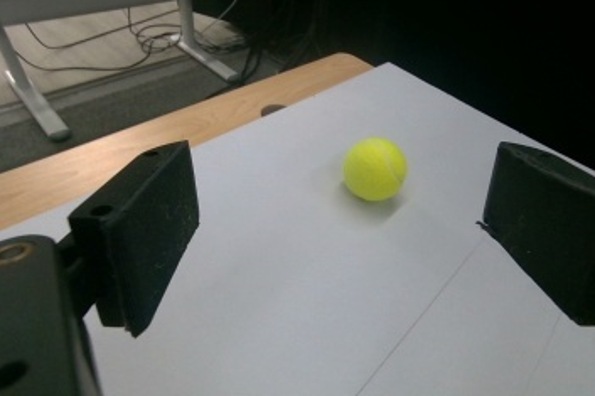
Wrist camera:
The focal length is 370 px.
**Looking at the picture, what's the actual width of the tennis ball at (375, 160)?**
6.3 centimetres wide.

